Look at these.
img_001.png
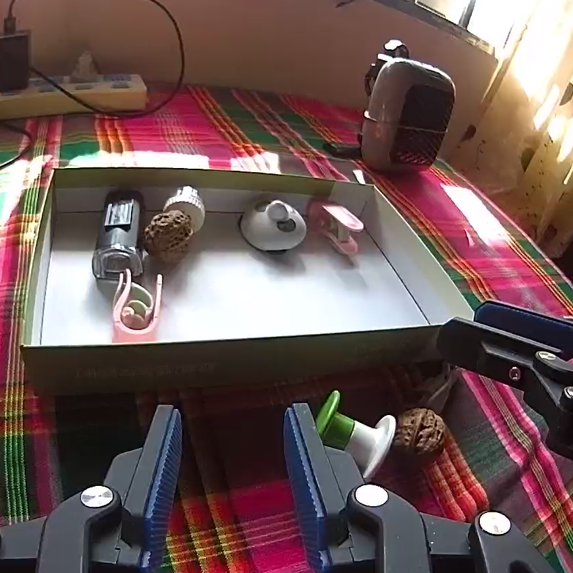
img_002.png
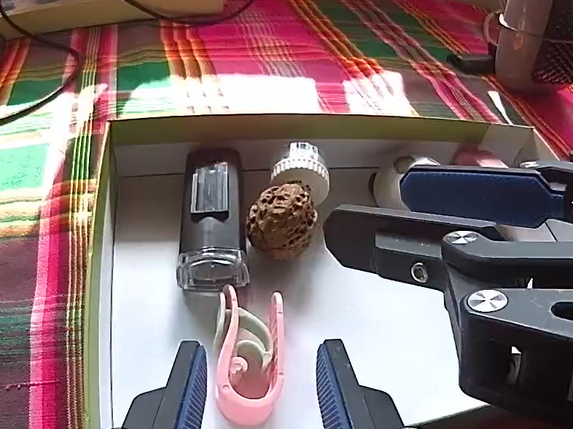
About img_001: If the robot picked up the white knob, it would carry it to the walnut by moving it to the left in the frame.
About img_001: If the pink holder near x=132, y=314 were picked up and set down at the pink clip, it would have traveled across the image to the right.
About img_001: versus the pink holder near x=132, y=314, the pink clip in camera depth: farther
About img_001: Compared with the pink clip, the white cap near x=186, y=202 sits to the left in the photo.
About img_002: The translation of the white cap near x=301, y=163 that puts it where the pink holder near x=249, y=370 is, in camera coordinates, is 2 cm left, 8 cm down and 5 cm back.
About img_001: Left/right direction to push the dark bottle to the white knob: right.
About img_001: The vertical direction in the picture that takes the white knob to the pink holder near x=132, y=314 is down.
